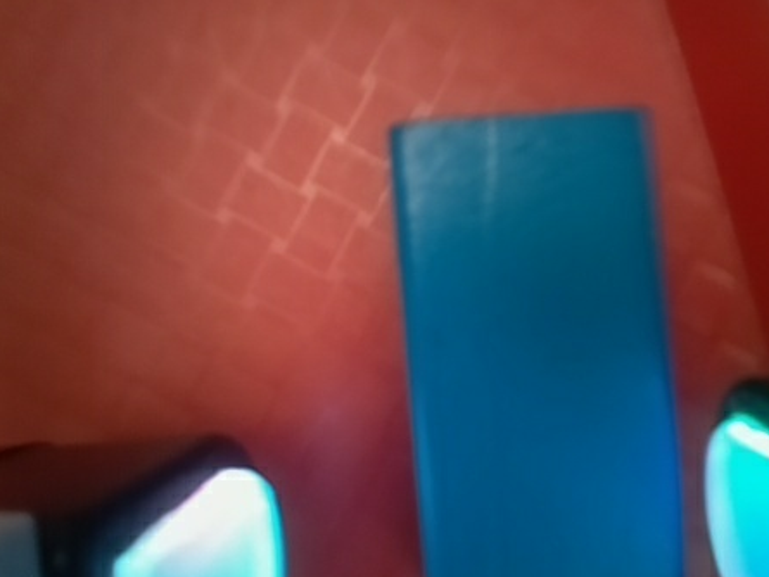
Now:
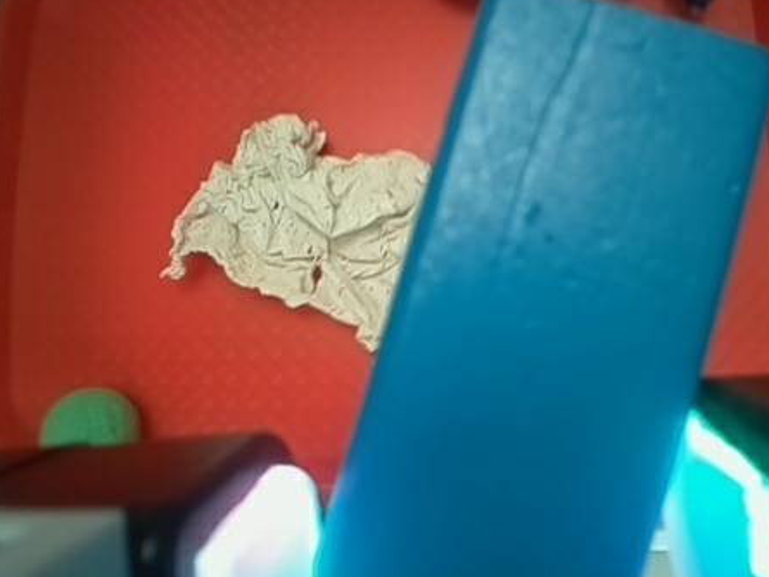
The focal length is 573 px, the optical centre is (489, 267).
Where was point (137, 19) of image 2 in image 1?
out of view
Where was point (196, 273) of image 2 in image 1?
out of view
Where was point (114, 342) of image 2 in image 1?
out of view
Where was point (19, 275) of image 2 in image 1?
out of view
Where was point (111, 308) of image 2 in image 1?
out of view
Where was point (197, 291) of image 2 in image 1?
out of view
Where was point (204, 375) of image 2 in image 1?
out of view
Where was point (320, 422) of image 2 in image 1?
out of view
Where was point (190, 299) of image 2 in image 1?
out of view
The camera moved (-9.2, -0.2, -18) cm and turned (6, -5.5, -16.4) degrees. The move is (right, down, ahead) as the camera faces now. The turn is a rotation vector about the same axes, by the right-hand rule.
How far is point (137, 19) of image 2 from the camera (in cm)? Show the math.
Same point in image 1: out of view, so can't triangulate
Estimated depth ≈ 27.4 cm
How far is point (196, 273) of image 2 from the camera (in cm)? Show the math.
Same point in image 1: out of view, so can't triangulate
Estimated depth ≈ 26.3 cm
